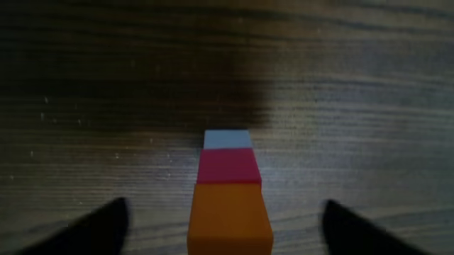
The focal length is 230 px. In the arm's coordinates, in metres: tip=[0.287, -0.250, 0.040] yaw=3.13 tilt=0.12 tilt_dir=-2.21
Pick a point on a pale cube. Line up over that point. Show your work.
Pale cube: pixel (227, 139)
Going straight down, the gripper lands at: (219, 155)
Offset right in the picture ≈ 0.003 m
Offset up in the picture ≈ 0.017 m
Picture right, in the arm's axes = (cos(yaw), sin(yaw)) = (cos(3.13), sin(3.13)) = (-1.000, 0.012)
Picture up, in the arm's axes = (-sin(yaw), cos(yaw)) = (-0.012, -1.000)
Move = offset right · picture right + offset up · picture up = 0.003 · (-1.000, 0.012) + 0.017 · (-0.012, -1.000) = (-0.003, -0.017) m
Target = tip + move = (0.287, -0.250) + (-0.003, -0.017) = (0.284, -0.267) m
Distance to move = √((-0.003)² + (-0.017)²) = 0.017 m
Lined up already (within 0.02 m)? 0.017 < 0.02, so yes
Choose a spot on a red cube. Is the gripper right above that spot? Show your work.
Red cube: pixel (228, 168)
Going straight down, the gripper lands at: (219, 155)
Offset right in the picture ≈ 0.002 m
Offset up in the picture ≈ 0.016 m (measured in the arm's xy plane; from this camera angle, the point appears below the landing spot)
Picture right, in the arm's axes = (cos(yaw), sin(yaw)) = (cos(3.13), sin(3.13)) = (-1.000, 0.012)
Picture up, in the arm's axes = (-sin(yaw), cos(yaw)) = (-0.012, -1.000)
Move = offset right · picture right + offset up · picture up = 0.002 · (-1.000, 0.012) + 0.016 · (-0.012, -1.000) = (-0.002, -0.016) m
Target = tip + move = (0.287, -0.250) + (-0.002, -0.016) = (0.285, -0.266) m
Distance to move = √((-0.002)² + (-0.016)²) = 0.016 m
Lined up (within 0.02 m)? 0.016 < 0.02, so yes
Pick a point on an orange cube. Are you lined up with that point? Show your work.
Orange cube: pixel (230, 217)
Going straight down, the gripper lands at: (219, 155)
Offset right in the picture ≈ 0.001 m
Offset up in the picture ≈ 0.014 m (measured in the arm's xy plane; from this camera angle, the point appears below the landing spot)
Picture right, in the arm's axes = (cos(yaw), sin(yaw)) = (cos(3.13), sin(3.13)) = (-1.000, 0.012)
Picture up, in the arm's axes = (-sin(yaw), cos(yaw)) = (-0.012, -1.000)
Move = offset right · picture right + offset up · picture up = 0.001 · (-1.000, 0.012) + 0.014 · (-0.012, -1.000) = (-0.001, -0.014) m
Target = tip + move = (0.287, -0.250) + (-0.001, -0.014) = (0.286, -0.264) m
Distance to move = √((-0.001)² + (-0.014)²) = 0.014 m
Lined up (within 0.02 m)? 0.014 < 0.02, so yes
